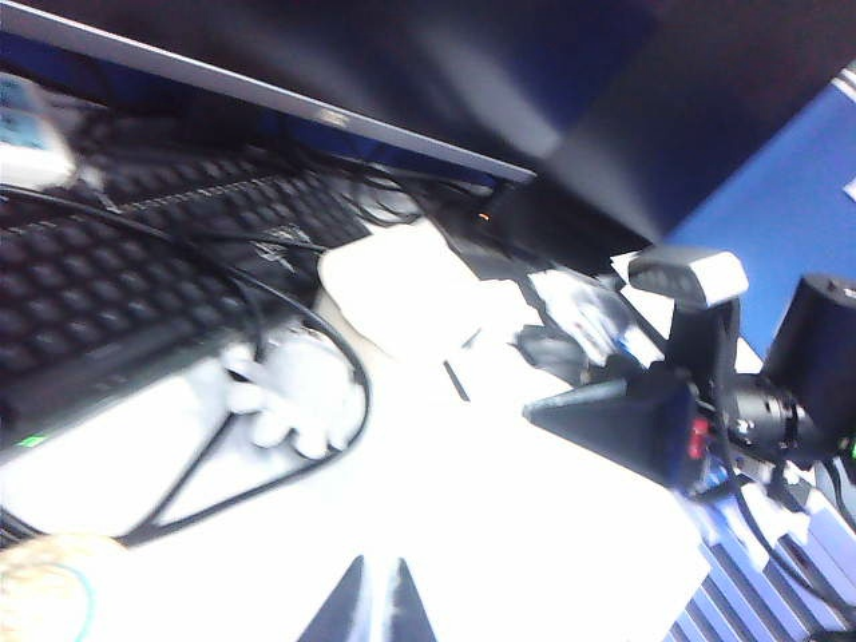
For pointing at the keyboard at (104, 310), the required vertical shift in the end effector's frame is down.
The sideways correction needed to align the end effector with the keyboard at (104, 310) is 18.2 centimeters to the left.
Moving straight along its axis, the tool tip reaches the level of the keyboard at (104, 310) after 23.8 centimeters.
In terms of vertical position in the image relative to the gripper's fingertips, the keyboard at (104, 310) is further up.
